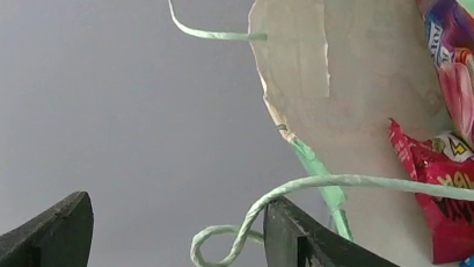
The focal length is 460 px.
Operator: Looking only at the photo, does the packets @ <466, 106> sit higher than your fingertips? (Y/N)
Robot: Y.
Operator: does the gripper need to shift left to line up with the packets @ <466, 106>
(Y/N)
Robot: N.
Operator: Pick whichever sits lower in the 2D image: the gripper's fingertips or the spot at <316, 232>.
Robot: The spot at <316, 232> is lower in the 2D image.
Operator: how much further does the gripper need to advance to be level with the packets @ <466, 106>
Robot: About 0.122 m along the axis.
